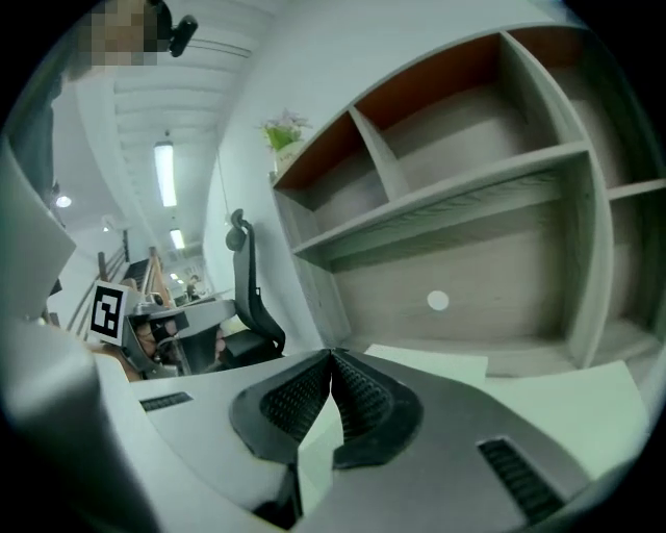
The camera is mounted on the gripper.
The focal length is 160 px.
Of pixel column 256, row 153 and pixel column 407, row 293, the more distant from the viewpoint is pixel column 256, row 153.
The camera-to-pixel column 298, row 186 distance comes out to 18.8 inches.
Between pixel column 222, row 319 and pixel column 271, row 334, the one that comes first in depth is pixel column 222, row 319.
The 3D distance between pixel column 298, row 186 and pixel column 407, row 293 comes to 18.3 inches.
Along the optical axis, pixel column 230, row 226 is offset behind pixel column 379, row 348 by 36.9 inches.
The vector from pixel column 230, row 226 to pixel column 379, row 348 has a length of 59.9 inches.
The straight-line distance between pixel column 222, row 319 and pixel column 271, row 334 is 24.2 inches.
